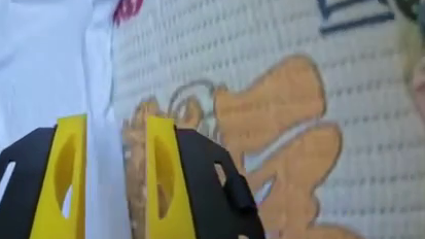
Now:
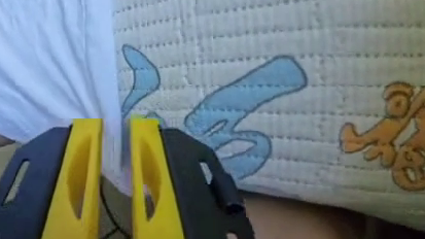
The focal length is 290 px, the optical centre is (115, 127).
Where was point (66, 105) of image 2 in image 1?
out of view
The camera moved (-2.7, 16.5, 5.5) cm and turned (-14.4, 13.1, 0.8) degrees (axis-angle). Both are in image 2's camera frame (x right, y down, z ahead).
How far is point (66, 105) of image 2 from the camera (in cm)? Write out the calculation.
In image 1: out of view, so can't triangulate
Estimated depth ≈ 24.0 cm
